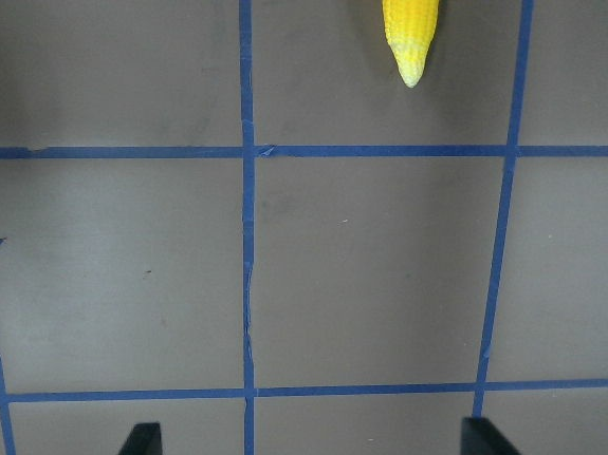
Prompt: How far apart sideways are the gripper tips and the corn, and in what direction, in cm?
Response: Right 8.9 centimetres.

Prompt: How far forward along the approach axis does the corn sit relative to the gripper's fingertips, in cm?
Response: 23.1 centimetres.

